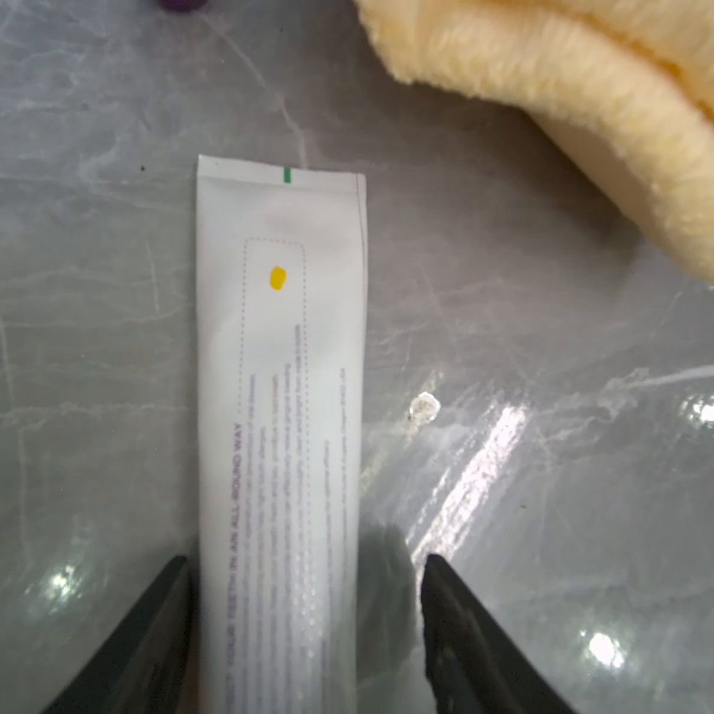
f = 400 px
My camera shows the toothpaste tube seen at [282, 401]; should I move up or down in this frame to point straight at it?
up

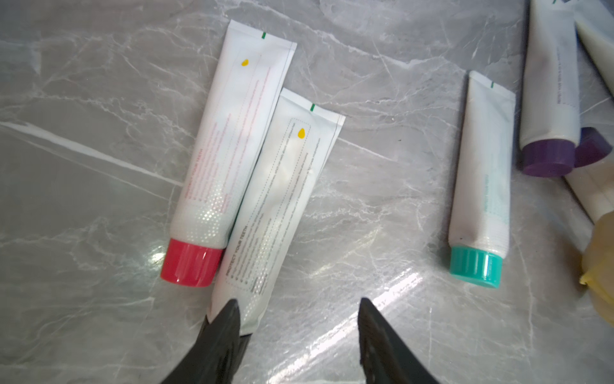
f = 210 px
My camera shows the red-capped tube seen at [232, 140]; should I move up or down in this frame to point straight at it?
up

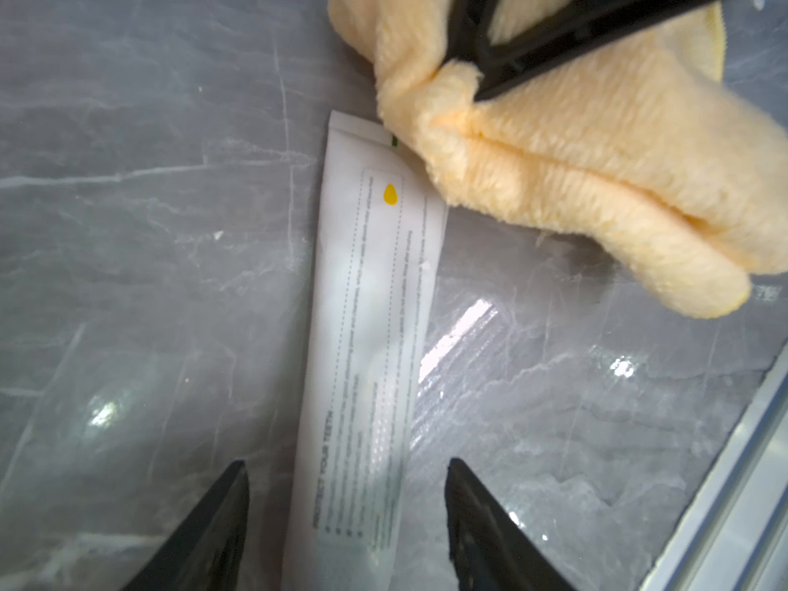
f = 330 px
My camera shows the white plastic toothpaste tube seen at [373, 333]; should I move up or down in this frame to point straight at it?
up

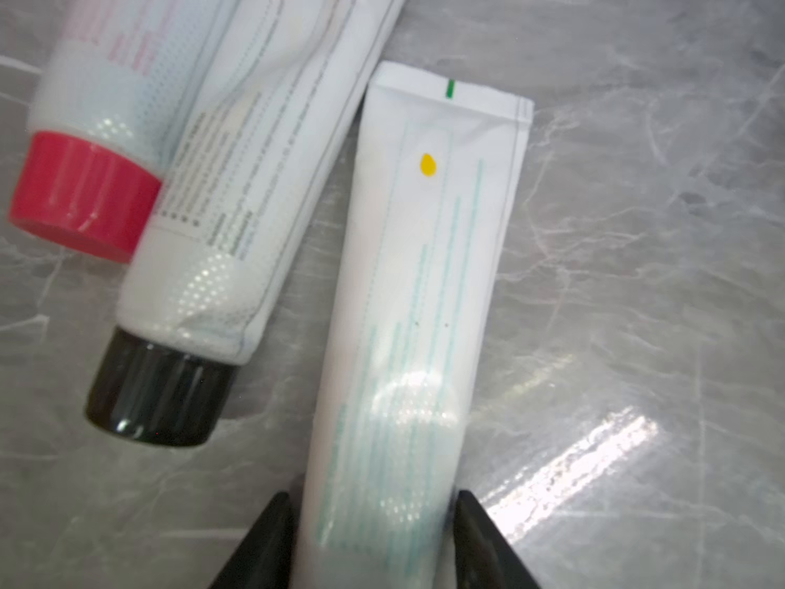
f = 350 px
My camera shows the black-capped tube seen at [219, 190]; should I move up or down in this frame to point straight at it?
up

